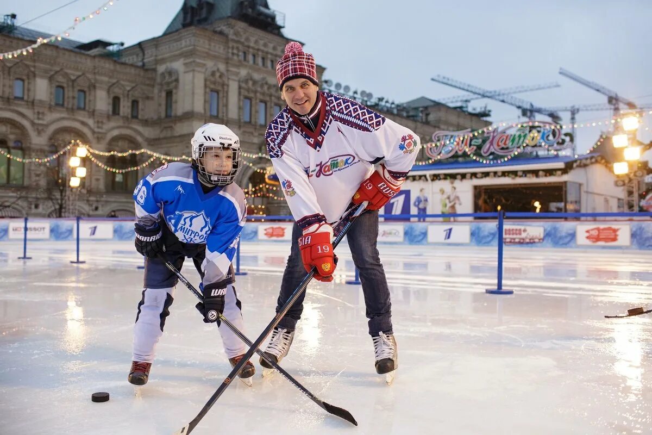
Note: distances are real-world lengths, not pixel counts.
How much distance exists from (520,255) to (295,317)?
36.8 ft

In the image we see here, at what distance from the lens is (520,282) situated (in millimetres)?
7598

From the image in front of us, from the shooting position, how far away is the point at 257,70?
36469 millimetres

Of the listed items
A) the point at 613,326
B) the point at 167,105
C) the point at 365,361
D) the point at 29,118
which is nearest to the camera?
the point at 365,361

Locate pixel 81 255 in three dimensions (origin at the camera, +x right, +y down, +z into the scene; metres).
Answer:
(-5.49, 0.85, 12.80)

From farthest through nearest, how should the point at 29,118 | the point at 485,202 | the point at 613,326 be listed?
the point at 29,118 > the point at 485,202 > the point at 613,326

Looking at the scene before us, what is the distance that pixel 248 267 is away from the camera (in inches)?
381

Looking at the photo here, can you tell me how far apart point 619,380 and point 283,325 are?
5.67ft

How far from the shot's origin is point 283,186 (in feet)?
9.78

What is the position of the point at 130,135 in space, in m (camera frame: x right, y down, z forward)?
(-11.61, -4.89, 33.84)

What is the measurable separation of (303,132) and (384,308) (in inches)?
39.6

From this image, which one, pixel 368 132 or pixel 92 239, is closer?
pixel 368 132

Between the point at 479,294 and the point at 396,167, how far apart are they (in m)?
3.72

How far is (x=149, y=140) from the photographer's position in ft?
114

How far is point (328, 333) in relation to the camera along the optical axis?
401 cm

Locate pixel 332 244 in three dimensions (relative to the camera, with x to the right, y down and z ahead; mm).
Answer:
(30, 134, 2773)

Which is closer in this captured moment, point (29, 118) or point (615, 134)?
point (615, 134)

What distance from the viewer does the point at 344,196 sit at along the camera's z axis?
9.89 ft

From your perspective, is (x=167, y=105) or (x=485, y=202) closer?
(x=485, y=202)

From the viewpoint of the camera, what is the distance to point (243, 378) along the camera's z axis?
281 cm

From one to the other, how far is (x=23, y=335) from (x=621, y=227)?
14043mm

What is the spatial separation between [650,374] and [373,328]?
1427 mm

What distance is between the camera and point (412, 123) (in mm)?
47031
